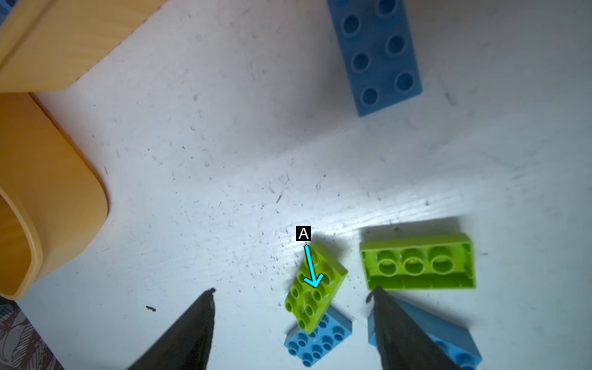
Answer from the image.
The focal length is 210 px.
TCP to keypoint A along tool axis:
45 mm
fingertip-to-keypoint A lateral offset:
17 mm right
